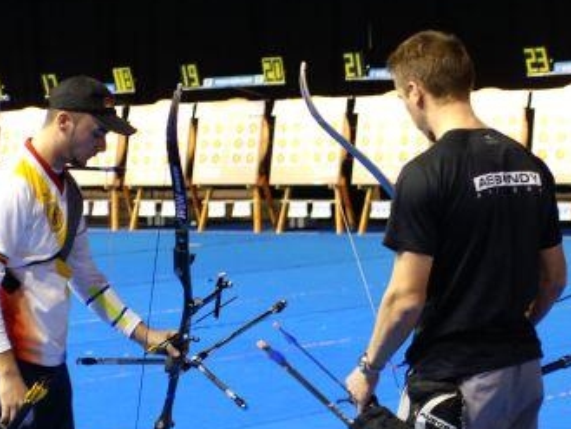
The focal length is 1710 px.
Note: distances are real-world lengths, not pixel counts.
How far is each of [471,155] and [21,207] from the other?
1.21 meters

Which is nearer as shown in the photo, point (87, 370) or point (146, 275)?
point (87, 370)

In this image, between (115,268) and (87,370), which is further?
(115,268)

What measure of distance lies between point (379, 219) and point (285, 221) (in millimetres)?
902

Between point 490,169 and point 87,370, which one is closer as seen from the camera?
point 490,169

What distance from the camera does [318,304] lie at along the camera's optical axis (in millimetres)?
10687

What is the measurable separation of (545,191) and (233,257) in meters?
10.2

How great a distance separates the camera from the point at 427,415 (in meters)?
3.53

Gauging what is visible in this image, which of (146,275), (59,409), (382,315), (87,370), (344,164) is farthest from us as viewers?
(344,164)

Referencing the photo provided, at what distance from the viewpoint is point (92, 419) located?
7.48m

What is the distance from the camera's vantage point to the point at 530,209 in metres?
3.59

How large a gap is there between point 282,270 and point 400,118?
2857 mm

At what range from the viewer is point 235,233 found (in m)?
16.2

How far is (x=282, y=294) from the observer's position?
11.3 metres

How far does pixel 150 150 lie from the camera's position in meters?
16.8

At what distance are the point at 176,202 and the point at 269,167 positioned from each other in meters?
11.8

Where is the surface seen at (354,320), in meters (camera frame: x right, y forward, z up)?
(0.41, 9.98, -0.62)

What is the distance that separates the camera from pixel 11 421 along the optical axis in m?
4.08

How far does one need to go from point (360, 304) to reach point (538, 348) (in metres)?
6.97

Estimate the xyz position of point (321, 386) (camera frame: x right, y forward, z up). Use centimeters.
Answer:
(18, 826, -83)

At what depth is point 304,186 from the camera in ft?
55.4

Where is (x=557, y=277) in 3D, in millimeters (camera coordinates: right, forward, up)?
(599, 3731, -137)

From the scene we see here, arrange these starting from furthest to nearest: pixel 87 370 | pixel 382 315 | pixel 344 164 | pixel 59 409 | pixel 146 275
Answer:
pixel 344 164
pixel 146 275
pixel 87 370
pixel 59 409
pixel 382 315
